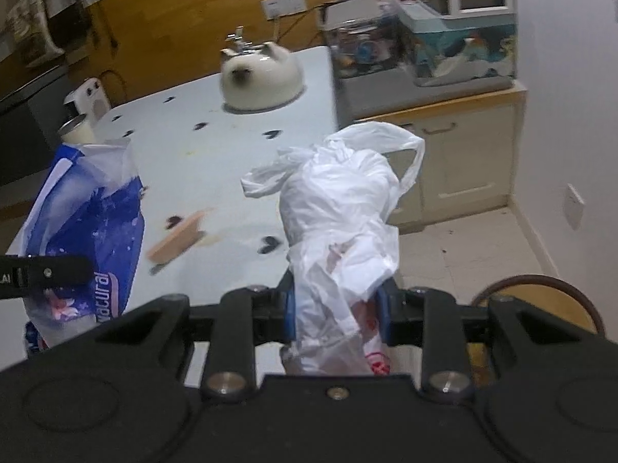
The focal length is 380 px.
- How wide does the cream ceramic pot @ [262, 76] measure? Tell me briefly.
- 0.163 m
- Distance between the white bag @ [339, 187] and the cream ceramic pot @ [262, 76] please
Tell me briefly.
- Roughly 0.592 m in a straight line.
